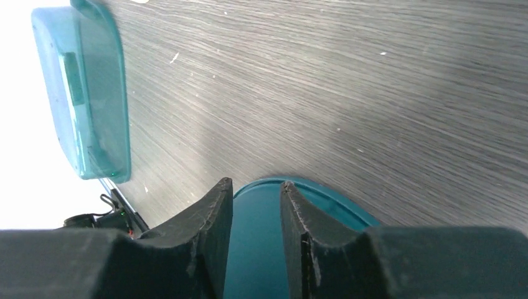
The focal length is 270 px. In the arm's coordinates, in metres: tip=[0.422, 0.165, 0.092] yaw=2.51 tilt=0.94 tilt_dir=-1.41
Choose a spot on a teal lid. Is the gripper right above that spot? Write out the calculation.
Teal lid: pixel (78, 40)
Going straight down, the gripper lands at: (330, 155)
Error right in the image ~ -0.428 m
Error up in the image ~ 0.116 m
Image right, in the arm's axes = (cos(yaw), sin(yaw)) = (cos(2.51), sin(2.51)) = (-0.807, 0.590)
Image up, in the arm's axes = (-sin(yaw), cos(yaw)) = (-0.590, -0.807)
Move = error right * image right + error up * image up = -0.428 * (-0.807, 0.590) + 0.116 * (-0.590, -0.807) = (0.277, -0.346) m
Goal = tip + move = (0.422, 0.165) + (0.277, -0.346) = (0.699, -0.181) m
Distance to move = sqrt(0.277**2 + (-0.346)**2) = 0.443 m
Lined up (within 0.02 m)? 0.443 >= 0.02, so no
